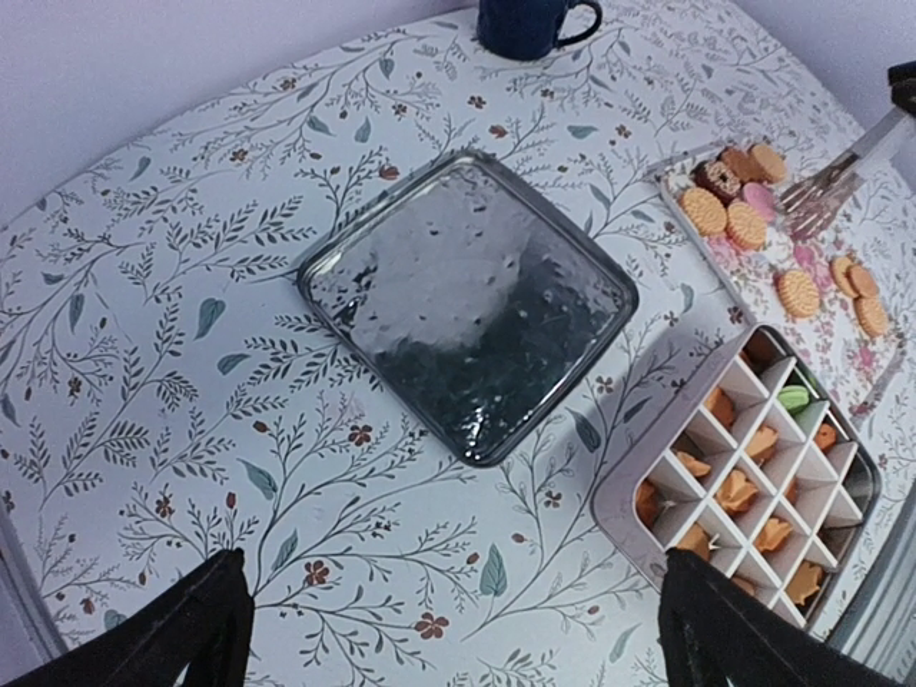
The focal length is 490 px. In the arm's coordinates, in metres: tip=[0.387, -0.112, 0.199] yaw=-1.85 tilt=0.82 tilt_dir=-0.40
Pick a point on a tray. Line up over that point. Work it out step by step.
Tray: at (473, 296)
Where the gripper would land: (413, 539)
Offset right in the image ≈ 0.036 m
Offset up in the image ≈ 0.160 m
Image right, in the arm's axes = (cos(yaw), sin(yaw)) = (cos(-1.85), sin(-1.85)) = (-0.276, -0.961)
Image up, in the arm's axes = (-sin(yaw), cos(yaw)) = (0.961, -0.276)
Move = offset right * image right + offset up * image up = 0.036 * (-0.276, -0.961) + 0.160 * (0.961, -0.276) = (0.144, -0.079) m
Target = tip + move = (0.387, -0.112) + (0.144, -0.079) = (0.531, -0.191) m
Length of the move = sqrt(0.144^2 + (-0.079)^2) = 0.164 m
Lined up to begin with (within 0.02 m)? 0.164 >= 0.02, so no
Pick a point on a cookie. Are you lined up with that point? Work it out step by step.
Cookie: at (702, 206)
Where the gripper would land: (413, 539)
Offset right in the image ≈ 0.240 m
Offset up in the image ≈ 0.258 m
Image right, in the arm's axes = (cos(yaw), sin(yaw)) = (cos(-1.85), sin(-1.85)) = (-0.276, -0.961)
Image up, in the arm's axes = (-sin(yaw), cos(yaw)) = (0.961, -0.276)
Move = offset right * image right + offset up * image up = 0.240 * (-0.276, -0.961) + 0.258 * (0.961, -0.276) = (0.182, -0.302) m
Target = tip + move = (0.387, -0.112) + (0.182, -0.302) = (0.569, -0.414) m
Length of the move = sqrt(0.182^2 + (-0.302)^2) = 0.353 m
Lined up (within 0.02 m)? 0.353 >= 0.02, so no
